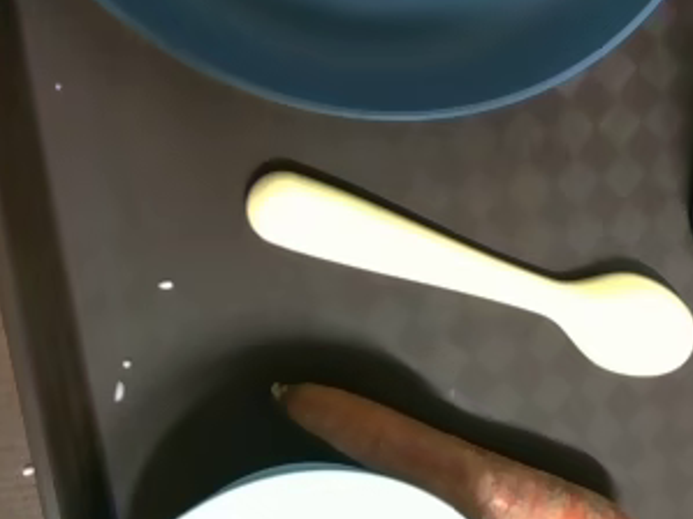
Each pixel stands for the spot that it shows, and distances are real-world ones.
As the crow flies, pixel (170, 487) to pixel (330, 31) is 5.8 in.
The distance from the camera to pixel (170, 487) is 9.4 in.
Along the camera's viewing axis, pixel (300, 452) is 9.5 in out.
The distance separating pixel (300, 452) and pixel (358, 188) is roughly 3.4 in.
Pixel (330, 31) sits 9.2 in from the camera.
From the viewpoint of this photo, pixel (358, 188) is 9.5 in away.
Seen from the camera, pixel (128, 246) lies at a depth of 9.2 in.
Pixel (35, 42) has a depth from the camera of 9.1 in.
